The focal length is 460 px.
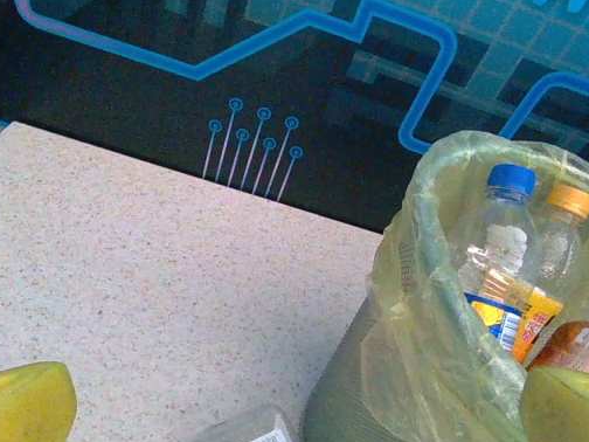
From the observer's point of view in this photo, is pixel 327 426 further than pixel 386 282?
Yes

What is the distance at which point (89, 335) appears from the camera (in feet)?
1.41

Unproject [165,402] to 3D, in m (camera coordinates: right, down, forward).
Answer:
(-0.117, 0.164, 0.408)

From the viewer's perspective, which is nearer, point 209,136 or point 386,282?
point 386,282

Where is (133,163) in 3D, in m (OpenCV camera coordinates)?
(-0.219, -0.079, 0.618)

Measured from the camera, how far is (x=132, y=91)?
0.57m

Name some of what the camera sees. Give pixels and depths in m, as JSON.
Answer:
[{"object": "bin", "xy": [430, 294], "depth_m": 0.204}]

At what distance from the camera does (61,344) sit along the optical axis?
416 millimetres

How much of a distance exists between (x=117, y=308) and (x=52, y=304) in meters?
0.06

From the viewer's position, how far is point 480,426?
19.6 centimetres

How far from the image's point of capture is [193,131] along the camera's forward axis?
0.60m

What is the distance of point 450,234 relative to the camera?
0.32 m

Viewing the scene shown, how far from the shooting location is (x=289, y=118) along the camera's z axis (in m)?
0.57

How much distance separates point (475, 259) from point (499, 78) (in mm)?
306

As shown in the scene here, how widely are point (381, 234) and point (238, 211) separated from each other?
0.713ft

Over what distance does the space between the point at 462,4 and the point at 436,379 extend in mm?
408

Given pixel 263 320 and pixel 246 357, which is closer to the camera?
pixel 246 357

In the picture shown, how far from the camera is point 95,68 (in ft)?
1.81
